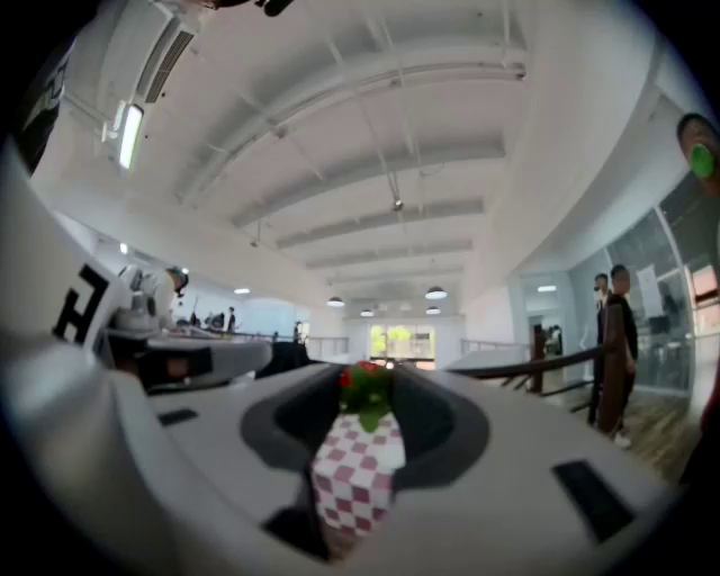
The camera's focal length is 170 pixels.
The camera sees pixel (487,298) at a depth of 4.1 meters.
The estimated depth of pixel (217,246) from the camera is 3.7 meters.
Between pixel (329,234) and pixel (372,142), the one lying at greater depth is pixel (329,234).
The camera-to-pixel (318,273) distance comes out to 6.6 meters.
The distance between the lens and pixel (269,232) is 4.5 meters.
